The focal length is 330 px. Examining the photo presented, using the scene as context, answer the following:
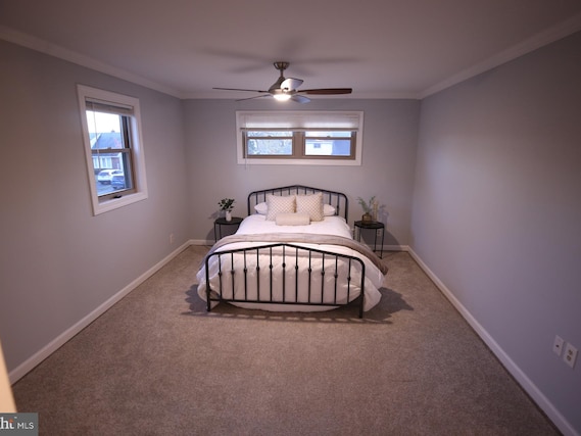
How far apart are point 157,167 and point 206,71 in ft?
5.00

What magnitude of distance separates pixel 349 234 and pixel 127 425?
2877 mm

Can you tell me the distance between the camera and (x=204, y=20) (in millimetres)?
1974

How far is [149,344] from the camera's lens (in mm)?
2736

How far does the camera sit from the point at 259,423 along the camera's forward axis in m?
1.98

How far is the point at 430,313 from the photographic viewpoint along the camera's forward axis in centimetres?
324

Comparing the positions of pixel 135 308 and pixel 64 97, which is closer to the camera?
pixel 64 97

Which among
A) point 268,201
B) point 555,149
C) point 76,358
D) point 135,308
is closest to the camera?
point 555,149

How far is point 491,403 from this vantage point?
83.3 inches

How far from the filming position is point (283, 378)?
2.35 meters

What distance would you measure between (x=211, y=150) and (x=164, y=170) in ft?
2.83

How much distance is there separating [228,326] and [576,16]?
10.8 feet

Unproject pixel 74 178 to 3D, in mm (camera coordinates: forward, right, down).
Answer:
(2826, -1865, -343)

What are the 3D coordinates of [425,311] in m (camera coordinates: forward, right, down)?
(3.28, 1.37, 0.95)

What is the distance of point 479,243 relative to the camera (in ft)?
9.62

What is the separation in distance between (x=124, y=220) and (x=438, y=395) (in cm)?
334

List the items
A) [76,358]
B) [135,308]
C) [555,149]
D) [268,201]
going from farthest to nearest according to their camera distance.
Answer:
[268,201], [135,308], [76,358], [555,149]

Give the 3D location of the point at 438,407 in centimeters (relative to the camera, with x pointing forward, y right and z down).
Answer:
(208, 95, 122)

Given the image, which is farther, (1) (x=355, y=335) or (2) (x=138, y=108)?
(2) (x=138, y=108)

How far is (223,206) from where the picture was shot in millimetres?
4945

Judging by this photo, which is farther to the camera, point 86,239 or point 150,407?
point 86,239

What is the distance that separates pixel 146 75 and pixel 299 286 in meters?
2.82

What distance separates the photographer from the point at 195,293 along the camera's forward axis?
3651 mm
